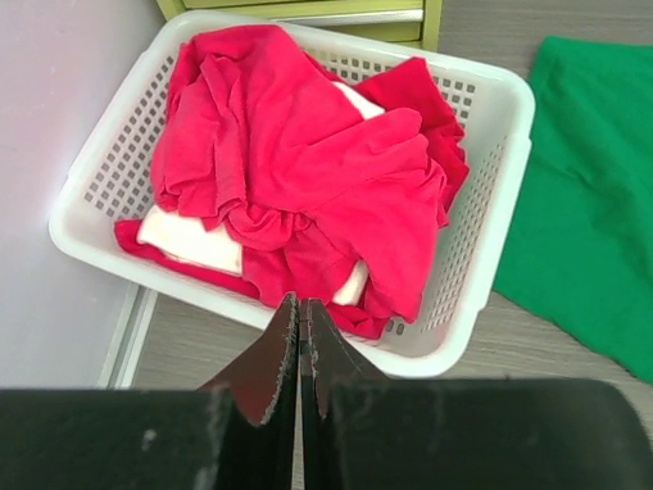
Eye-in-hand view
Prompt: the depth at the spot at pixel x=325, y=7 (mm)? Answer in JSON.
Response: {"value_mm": 485}

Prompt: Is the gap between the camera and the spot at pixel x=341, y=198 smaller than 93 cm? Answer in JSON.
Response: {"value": true}

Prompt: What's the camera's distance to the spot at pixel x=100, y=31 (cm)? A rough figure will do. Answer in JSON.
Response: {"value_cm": 44}

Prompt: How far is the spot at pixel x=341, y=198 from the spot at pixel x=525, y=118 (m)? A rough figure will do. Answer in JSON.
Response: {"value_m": 0.16}

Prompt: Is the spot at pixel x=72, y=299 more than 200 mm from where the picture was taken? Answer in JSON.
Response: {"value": true}

